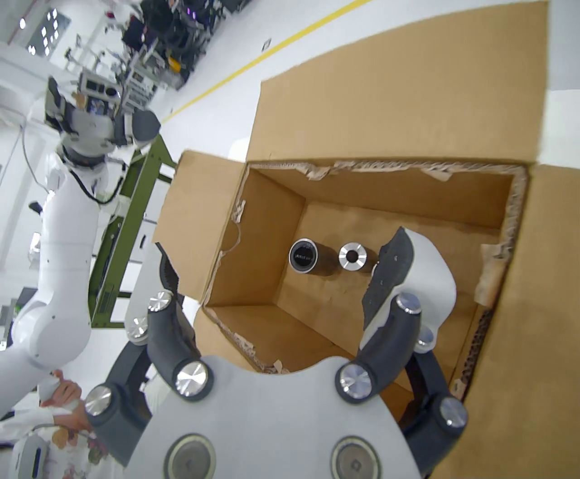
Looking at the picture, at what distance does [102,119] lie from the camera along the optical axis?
31.7cm

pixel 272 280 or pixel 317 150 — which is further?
pixel 272 280

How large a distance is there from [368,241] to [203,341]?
279 mm

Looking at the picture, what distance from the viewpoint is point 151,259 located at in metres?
0.102

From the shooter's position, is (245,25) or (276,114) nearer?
(276,114)

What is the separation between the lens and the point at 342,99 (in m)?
0.215

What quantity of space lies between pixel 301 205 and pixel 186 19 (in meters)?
4.100

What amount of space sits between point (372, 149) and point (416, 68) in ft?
0.236

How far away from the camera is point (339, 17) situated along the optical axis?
144.4cm

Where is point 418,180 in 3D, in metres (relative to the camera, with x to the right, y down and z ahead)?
(0.119, -0.044, 0.187)

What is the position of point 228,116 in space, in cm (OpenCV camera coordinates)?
(-52.0, -106.6, 200.0)

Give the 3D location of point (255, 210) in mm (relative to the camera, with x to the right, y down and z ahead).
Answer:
(-46, -32, 349)

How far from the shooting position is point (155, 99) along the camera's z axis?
4.069 m

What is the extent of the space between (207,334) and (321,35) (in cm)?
203.3

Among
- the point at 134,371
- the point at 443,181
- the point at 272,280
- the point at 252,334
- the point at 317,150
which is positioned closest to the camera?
the point at 134,371

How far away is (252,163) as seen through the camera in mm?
325

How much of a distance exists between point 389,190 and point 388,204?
0.190 ft

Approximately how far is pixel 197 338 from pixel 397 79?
0.380 metres

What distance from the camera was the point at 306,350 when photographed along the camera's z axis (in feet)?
0.923

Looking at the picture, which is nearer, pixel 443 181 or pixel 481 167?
pixel 481 167

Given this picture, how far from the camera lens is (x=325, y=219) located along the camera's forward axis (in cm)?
39.4

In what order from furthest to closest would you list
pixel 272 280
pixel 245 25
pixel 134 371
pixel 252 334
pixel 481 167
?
pixel 245 25, pixel 272 280, pixel 252 334, pixel 481 167, pixel 134 371

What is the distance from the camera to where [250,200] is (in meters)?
0.338
